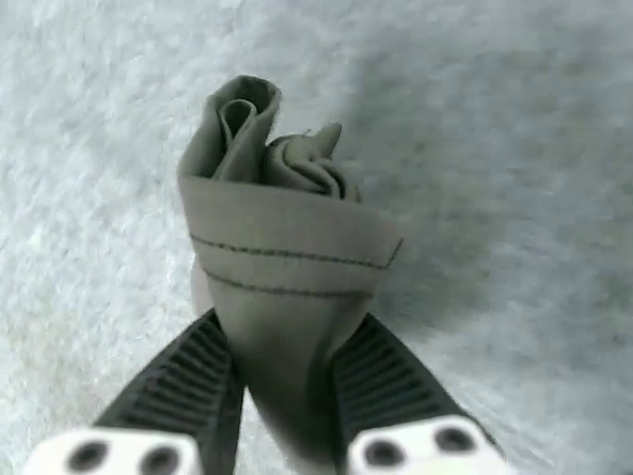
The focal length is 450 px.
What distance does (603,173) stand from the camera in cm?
18.5

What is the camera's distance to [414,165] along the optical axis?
0.209m

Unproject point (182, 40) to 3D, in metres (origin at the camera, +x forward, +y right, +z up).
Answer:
(0.234, -0.067, 0.099)

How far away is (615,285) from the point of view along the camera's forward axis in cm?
19.3

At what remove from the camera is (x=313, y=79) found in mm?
216

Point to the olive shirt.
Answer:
(288,228)

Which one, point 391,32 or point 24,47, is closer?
point 391,32

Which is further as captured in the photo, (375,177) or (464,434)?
(375,177)

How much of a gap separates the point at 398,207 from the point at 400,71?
2.43 inches

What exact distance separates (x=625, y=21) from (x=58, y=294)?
343mm

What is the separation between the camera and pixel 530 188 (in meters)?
0.195

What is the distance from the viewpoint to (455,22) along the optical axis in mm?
191

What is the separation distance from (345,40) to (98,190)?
0.171 m

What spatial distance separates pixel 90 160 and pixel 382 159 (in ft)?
0.575

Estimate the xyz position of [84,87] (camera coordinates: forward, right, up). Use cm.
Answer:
(26.1, -13.0, 8.3)

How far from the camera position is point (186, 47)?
23.4 centimetres

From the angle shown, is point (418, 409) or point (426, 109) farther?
point (426, 109)

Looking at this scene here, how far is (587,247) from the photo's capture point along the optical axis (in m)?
0.193
